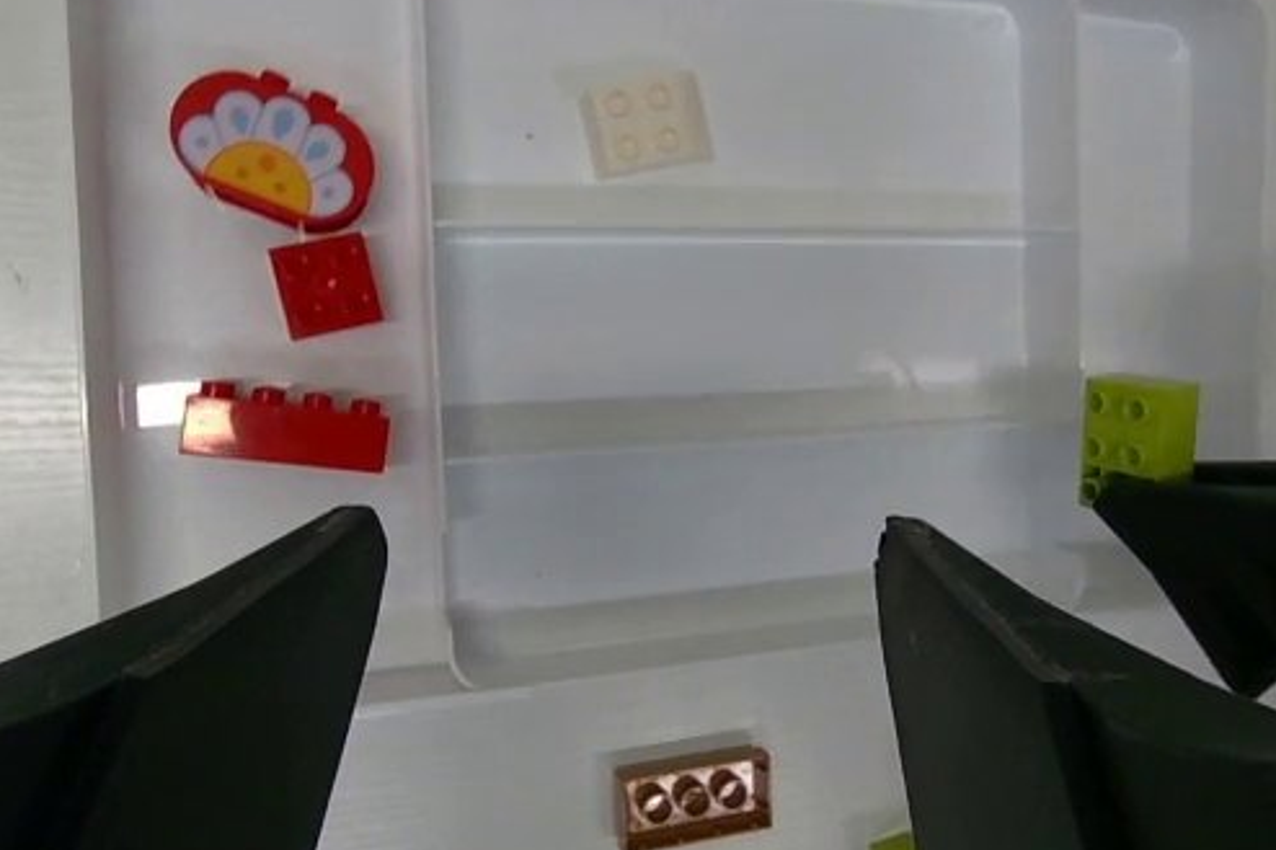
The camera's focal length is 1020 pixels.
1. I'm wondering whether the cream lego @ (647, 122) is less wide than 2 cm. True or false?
false
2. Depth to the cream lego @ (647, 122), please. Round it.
Roughly 39 cm from the viewpoint.
